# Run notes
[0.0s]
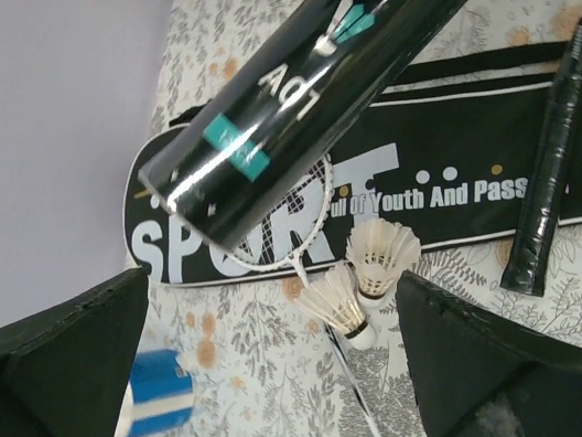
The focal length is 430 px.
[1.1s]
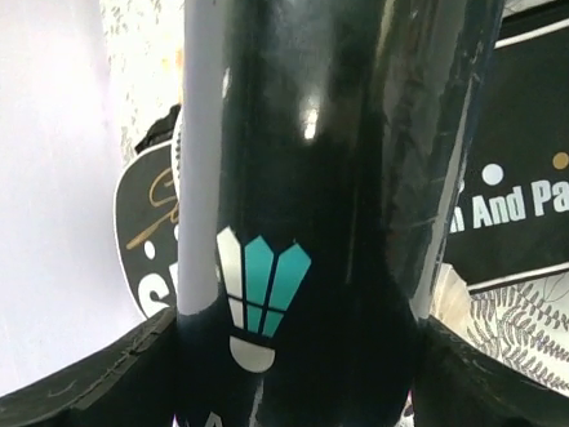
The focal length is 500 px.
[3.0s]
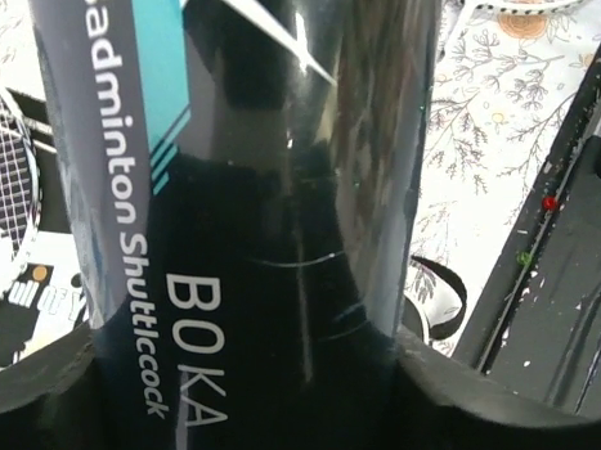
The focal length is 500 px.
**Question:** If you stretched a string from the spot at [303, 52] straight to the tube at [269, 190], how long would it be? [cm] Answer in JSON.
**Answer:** {"result_cm": 1.9}

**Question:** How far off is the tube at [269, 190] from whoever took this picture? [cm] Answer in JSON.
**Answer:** {"result_cm": 7.0}

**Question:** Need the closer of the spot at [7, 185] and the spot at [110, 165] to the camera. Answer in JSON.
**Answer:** {"result": "spot at [110, 165]"}

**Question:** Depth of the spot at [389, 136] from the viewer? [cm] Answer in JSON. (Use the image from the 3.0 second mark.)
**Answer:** {"result_cm": 7.6}

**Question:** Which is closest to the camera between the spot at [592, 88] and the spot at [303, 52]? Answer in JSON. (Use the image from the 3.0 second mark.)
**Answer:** {"result": "spot at [303, 52]"}

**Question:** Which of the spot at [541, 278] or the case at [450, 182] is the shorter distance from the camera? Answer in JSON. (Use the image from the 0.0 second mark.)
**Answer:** {"result": "spot at [541, 278]"}

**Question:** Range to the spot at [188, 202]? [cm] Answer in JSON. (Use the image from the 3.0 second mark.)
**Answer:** {"result_cm": 7.0}

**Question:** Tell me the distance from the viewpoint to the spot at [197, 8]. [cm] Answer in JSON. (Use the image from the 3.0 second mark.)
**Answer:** {"result_cm": 6.2}

